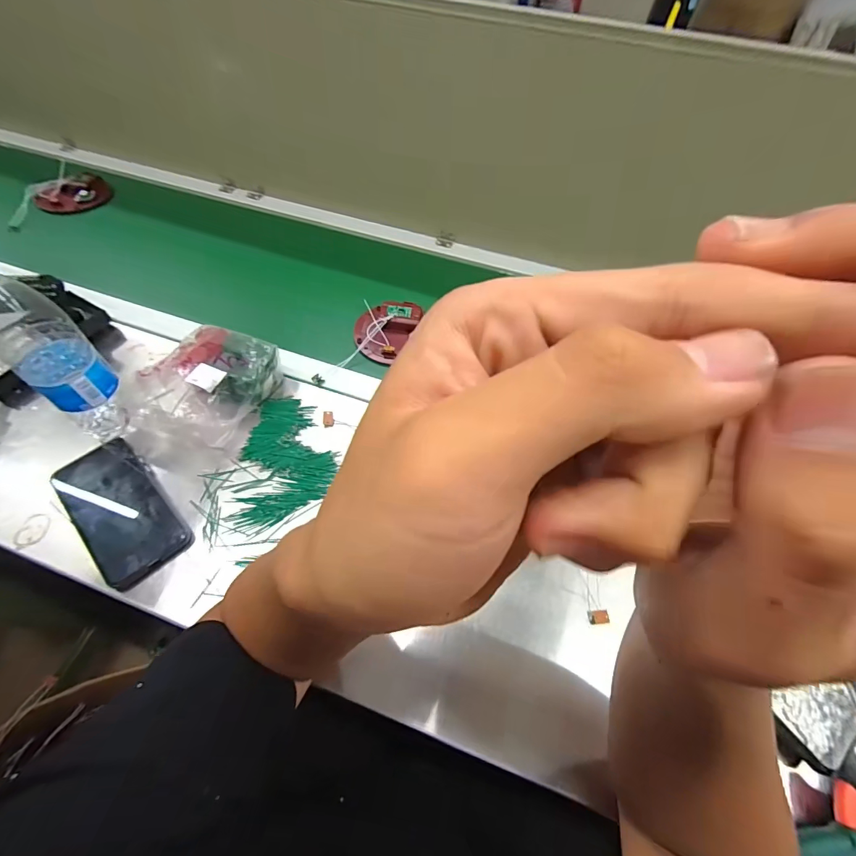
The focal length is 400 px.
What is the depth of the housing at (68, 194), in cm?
75.3
